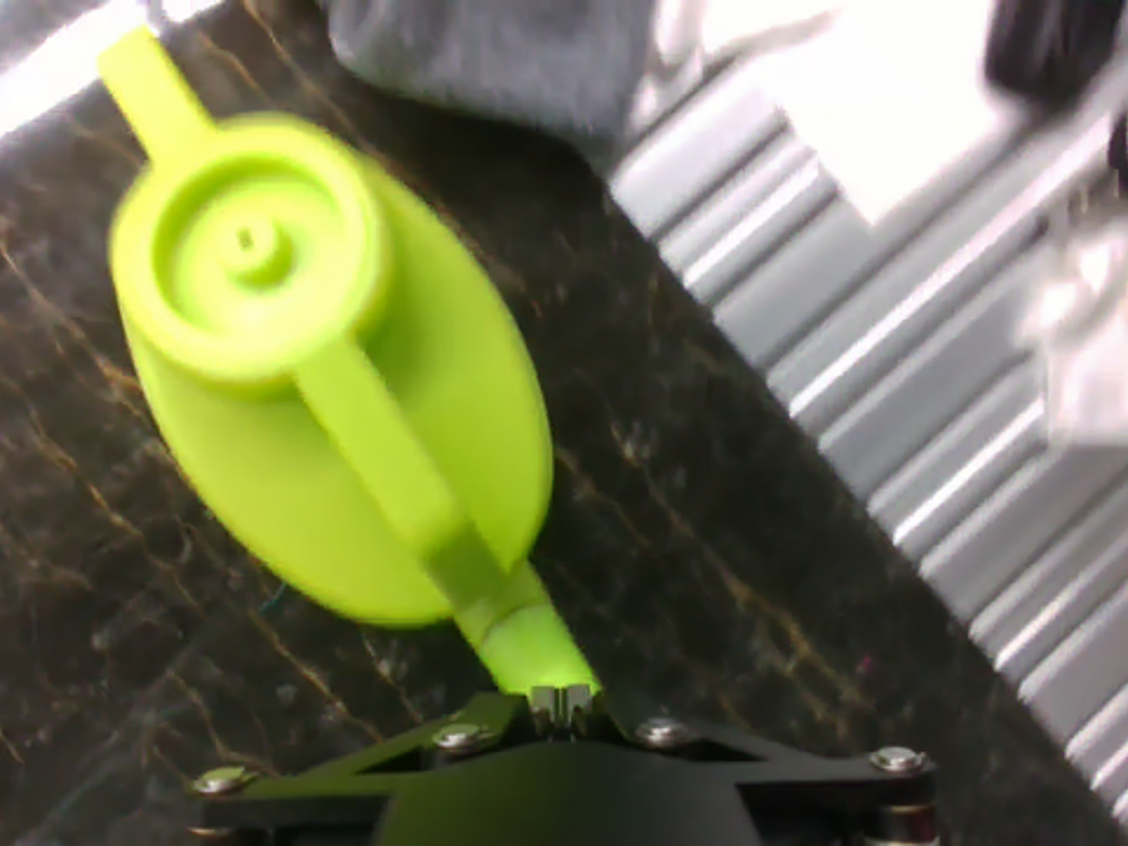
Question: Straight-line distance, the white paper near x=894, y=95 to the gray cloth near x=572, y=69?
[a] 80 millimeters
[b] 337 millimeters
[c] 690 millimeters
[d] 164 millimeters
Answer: [d] 164 millimeters

